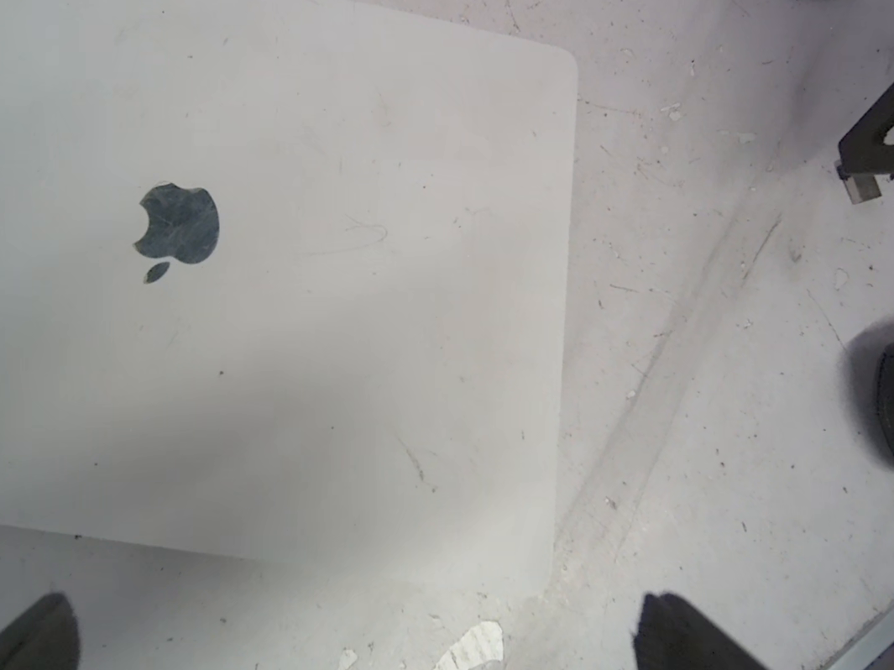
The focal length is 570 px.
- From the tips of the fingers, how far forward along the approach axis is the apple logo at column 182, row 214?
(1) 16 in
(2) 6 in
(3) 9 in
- (2) 6 in
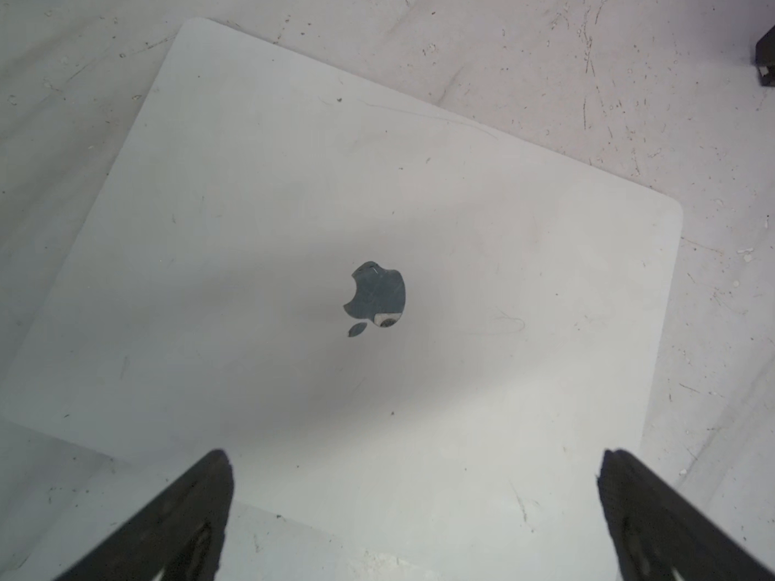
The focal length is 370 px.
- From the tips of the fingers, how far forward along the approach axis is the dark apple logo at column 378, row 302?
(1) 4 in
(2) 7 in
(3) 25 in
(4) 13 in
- (1) 4 in
